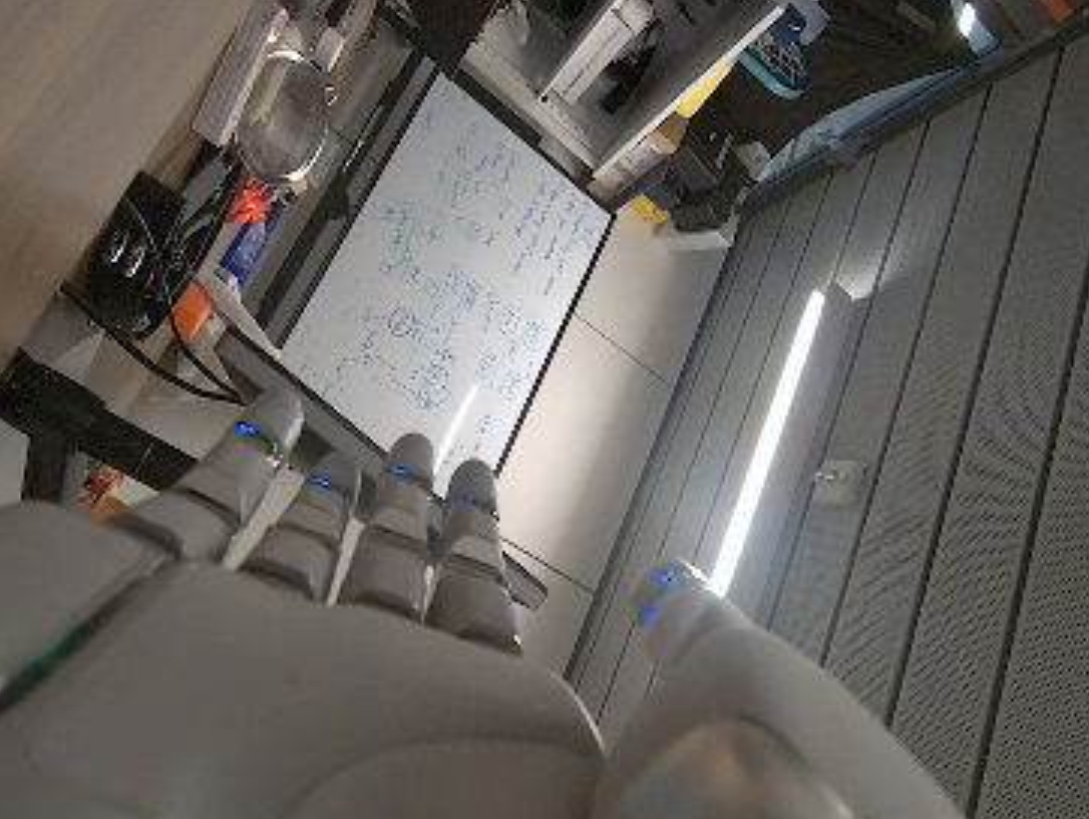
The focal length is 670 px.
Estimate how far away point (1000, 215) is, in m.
1.754
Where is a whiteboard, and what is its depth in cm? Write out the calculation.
Pixel: (440, 305)
Endpoints: (349, 226), (551, 344)
Size in the image = sqrt((551 - 349)^2 + (344 - 226)^2) = 234 px
True size ≈ 72.0 cm
Depth = focal length * true size / size in the image = 670 * 72.0 / 234 = 206.2 cm
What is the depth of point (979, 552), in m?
1.420
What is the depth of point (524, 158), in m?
2.189
